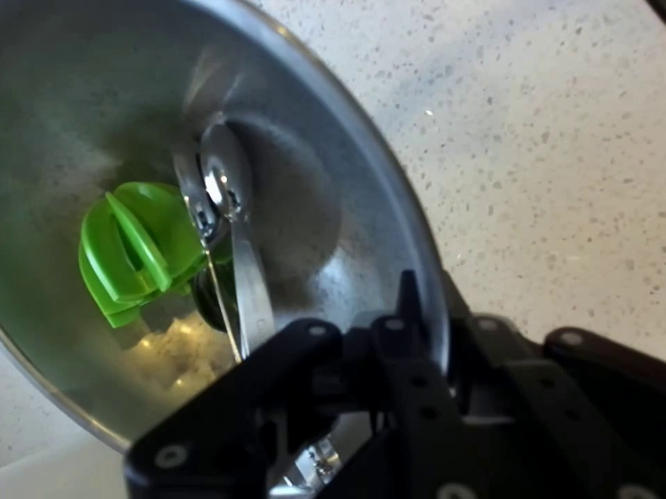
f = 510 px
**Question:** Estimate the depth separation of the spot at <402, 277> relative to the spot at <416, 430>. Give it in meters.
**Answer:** 0.063

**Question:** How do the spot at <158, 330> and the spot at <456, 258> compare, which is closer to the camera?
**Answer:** spot at <158, 330>

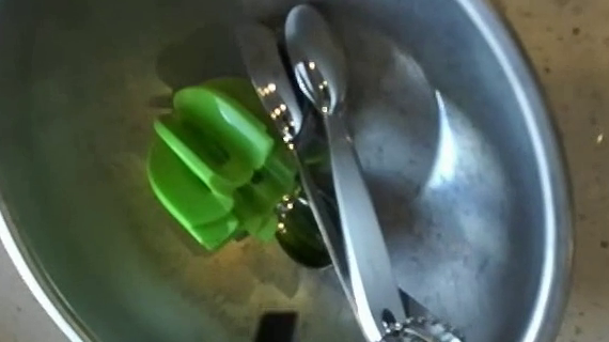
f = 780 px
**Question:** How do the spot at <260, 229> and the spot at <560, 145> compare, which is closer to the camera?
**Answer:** spot at <560, 145>

